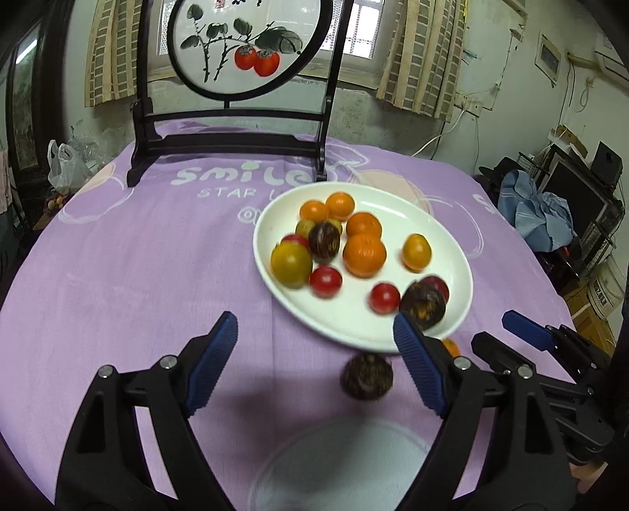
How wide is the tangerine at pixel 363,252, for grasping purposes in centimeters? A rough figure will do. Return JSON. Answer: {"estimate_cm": 4}
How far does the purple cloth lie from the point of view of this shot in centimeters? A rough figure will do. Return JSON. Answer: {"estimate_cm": 21}
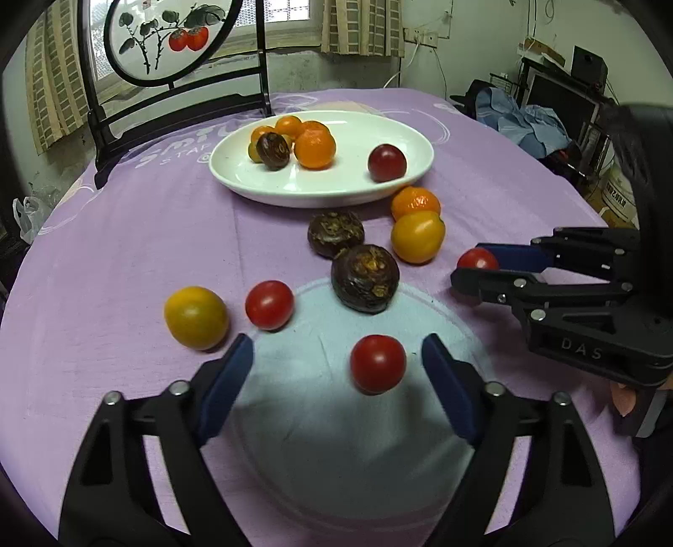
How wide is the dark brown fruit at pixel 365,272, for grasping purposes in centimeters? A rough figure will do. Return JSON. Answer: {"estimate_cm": 4}
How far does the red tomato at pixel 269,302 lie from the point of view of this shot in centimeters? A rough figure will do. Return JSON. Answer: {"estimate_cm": 14}
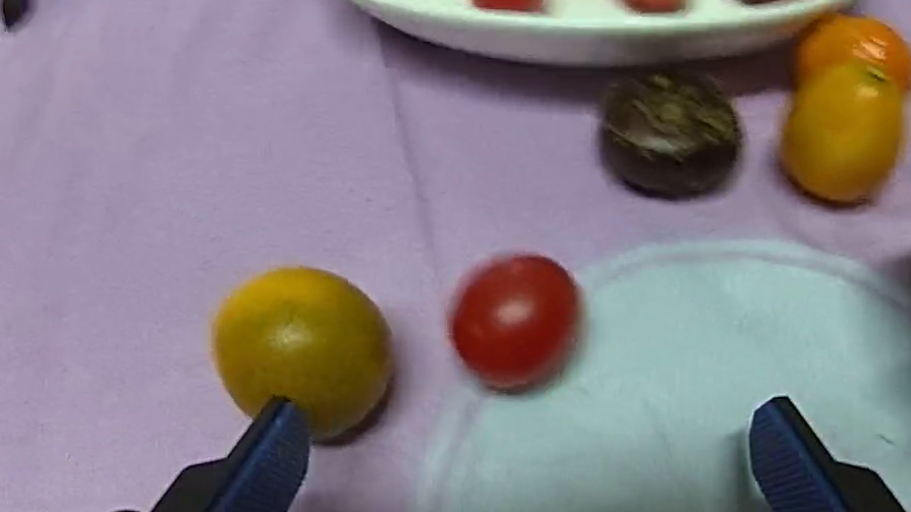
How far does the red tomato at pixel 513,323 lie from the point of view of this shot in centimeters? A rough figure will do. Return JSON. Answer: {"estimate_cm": 13}
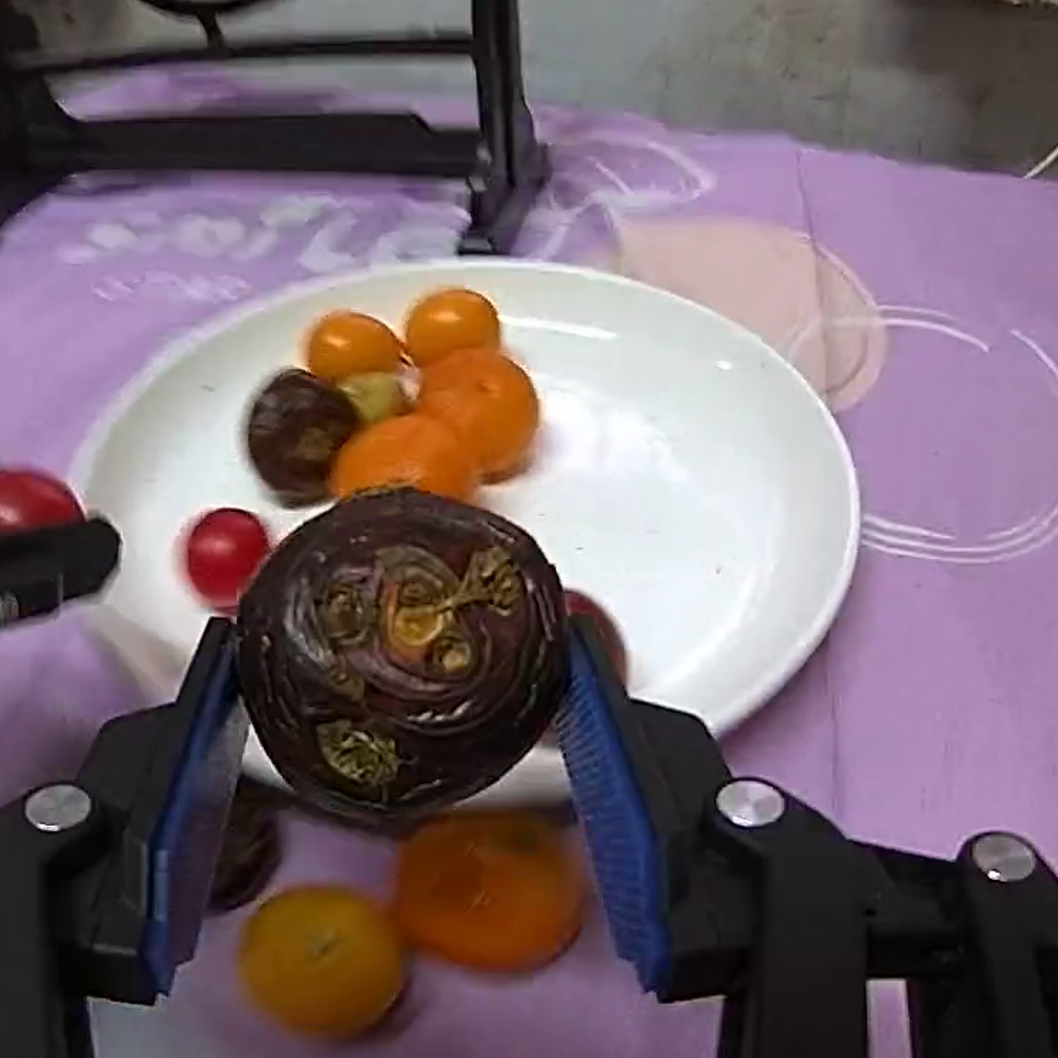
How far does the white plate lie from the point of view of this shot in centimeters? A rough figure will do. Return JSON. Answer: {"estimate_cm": 29}
